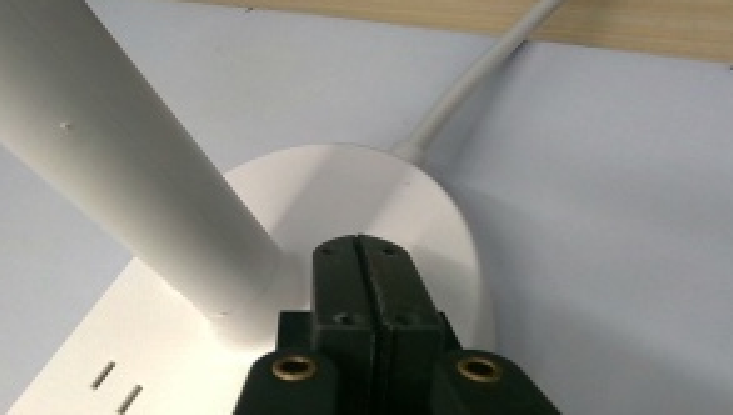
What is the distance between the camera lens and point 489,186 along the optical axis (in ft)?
0.546

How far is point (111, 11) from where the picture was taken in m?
0.331

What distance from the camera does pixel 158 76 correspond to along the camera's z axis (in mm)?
265

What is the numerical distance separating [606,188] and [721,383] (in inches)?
2.16

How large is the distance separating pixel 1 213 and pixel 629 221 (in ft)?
0.847

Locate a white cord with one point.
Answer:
(506, 46)

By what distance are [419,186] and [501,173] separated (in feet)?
0.138

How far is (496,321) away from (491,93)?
81mm

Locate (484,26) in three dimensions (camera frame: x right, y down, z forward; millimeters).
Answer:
(48, -75, 239)

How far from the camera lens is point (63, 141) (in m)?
0.071

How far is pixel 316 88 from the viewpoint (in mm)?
219

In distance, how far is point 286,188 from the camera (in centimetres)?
14.8

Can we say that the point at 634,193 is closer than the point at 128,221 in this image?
No

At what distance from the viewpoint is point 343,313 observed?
76 millimetres

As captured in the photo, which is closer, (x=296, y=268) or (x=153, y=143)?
(x=153, y=143)

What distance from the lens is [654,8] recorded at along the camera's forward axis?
0.712ft

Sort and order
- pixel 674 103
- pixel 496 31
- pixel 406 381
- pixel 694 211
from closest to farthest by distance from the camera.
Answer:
pixel 406 381 → pixel 694 211 → pixel 674 103 → pixel 496 31

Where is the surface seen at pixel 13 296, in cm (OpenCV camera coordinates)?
(-14.3, 3.6, 20.3)
